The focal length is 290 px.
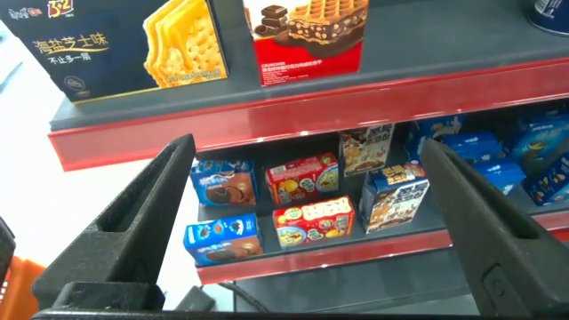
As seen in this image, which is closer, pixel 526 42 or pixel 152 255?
pixel 152 255

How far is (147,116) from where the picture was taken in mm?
262

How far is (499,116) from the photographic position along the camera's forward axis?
1.975 ft

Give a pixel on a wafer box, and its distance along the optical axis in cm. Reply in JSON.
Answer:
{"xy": [306, 36], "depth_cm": 23.7}

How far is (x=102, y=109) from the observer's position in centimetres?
26.3

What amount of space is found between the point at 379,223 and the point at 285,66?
40.2cm

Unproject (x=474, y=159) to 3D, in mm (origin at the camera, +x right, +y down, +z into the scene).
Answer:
(352, -5, 534)

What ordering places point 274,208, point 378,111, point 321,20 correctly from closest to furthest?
point 321,20, point 378,111, point 274,208

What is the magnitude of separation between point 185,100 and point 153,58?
0.04 m

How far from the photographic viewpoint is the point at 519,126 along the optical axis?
0.57m

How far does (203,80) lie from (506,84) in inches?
11.46

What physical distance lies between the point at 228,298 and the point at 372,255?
56.6 centimetres

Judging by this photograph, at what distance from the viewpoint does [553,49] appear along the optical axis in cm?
27.8

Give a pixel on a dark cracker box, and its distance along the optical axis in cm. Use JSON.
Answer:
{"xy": [133, 44], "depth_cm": 24.2}

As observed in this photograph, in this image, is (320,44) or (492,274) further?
(320,44)

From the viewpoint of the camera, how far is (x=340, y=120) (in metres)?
0.28

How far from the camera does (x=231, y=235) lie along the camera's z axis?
49.7 centimetres

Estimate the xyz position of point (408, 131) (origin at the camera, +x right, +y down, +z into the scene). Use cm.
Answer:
(27.8, -7.0, 64.8)

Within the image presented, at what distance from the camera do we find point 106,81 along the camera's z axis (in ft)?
0.86
